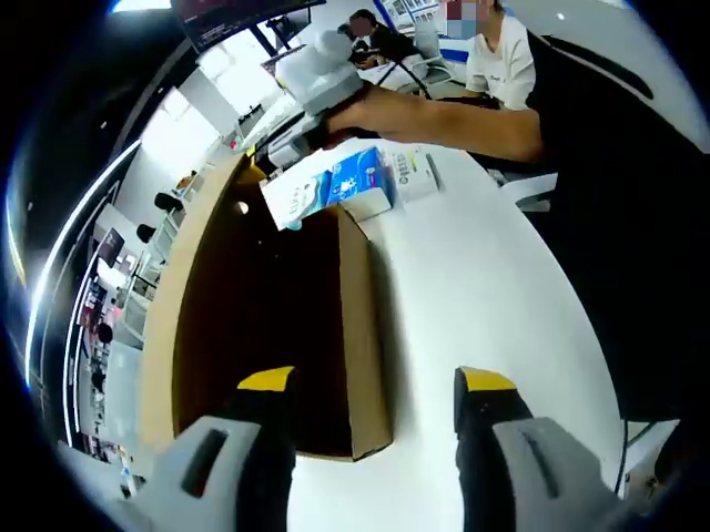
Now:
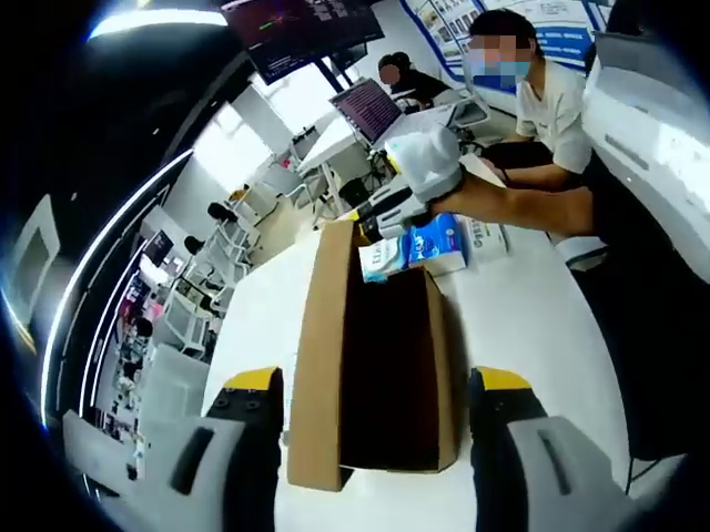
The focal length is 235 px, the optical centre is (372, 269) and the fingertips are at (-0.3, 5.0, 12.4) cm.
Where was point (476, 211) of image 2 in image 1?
[384, 125]
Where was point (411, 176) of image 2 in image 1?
[295, 84]
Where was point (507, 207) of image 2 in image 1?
[423, 121]
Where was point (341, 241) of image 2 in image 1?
[224, 173]
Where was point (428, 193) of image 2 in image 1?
[318, 102]
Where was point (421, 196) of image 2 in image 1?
[309, 107]
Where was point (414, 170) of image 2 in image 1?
[298, 77]
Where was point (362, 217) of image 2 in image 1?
[257, 149]
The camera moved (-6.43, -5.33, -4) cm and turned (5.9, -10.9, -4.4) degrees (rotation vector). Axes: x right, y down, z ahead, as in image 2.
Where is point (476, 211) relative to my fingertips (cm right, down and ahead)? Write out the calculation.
Same point in image 1: (384, 125)
Lens distortion: too large to triangulate
Depth ≈ 24.6 cm
Right of the camera ≈ 12.0 cm
Down from the camera ≈ -6.7 cm
Offset = (right, down, depth) − fingertips = (12.0, -6.7, 24.6) − (-0.3, 5.0, 12.4) = (12.3, -11.7, 12.2) cm
If I closed now, would that point be between the fingertips? no
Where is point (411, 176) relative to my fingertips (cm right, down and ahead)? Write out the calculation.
Same point in image 1: (295, 84)
Lens distortion: too large to triangulate
Depth ≈ 22.1 cm
Right of the camera ≈ 3.9 cm
Down from the camera ≈ -9.3 cm
Offset = (right, down, depth) − fingertips = (3.9, -9.3, 22.1) − (-0.3, 5.0, 12.4) = (4.2, -14.3, 9.7) cm
If I closed now, would that point be between the fingertips? no
